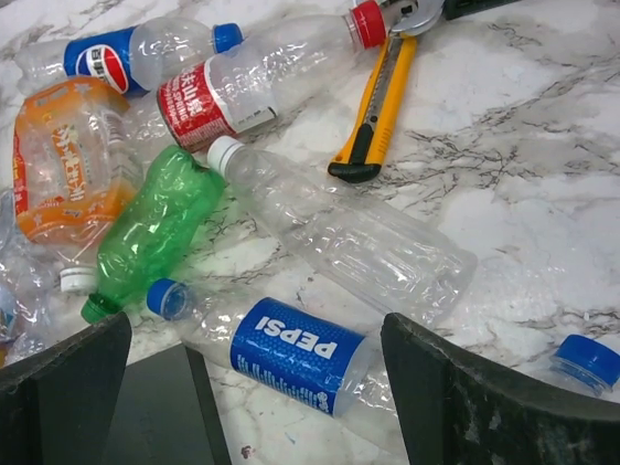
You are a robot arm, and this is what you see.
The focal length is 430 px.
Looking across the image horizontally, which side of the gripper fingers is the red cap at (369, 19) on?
Right
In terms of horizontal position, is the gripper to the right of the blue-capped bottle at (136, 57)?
Yes
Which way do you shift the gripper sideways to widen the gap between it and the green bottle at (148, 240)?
Right
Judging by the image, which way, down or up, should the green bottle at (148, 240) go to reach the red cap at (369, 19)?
Up
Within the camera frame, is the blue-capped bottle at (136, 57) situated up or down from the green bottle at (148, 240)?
Up
